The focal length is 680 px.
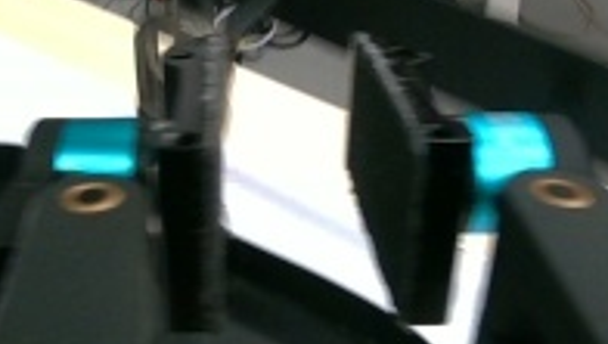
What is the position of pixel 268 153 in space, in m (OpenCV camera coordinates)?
(-0.021, -0.011, 0.378)

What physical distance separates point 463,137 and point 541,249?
2.1 cm

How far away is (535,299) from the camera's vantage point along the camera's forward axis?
0.072 m

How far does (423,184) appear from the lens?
0.089m

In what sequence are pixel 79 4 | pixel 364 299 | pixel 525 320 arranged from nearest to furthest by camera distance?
1. pixel 525 320
2. pixel 364 299
3. pixel 79 4

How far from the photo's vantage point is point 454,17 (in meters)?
0.141

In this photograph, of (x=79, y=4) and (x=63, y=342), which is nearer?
(x=63, y=342)

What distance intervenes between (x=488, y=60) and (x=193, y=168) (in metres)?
0.083

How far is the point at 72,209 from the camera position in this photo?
7.1cm

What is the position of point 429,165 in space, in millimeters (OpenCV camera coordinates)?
(16, -1, 88)

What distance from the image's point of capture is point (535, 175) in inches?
3.24

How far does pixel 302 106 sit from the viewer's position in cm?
41.0

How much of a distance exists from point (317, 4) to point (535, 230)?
9.5 cm

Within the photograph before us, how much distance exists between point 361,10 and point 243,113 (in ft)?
0.825

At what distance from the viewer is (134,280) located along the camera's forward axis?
61mm

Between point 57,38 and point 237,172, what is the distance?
0.155 meters

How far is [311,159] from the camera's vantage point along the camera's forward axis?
0.382 metres

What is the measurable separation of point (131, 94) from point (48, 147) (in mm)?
301

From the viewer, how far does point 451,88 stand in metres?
0.151

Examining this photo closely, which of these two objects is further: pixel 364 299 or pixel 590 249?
pixel 364 299

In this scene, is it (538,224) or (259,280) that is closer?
(538,224)

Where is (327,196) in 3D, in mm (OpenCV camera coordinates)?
(11, 12, 356)

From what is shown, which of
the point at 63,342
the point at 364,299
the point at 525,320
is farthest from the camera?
the point at 364,299
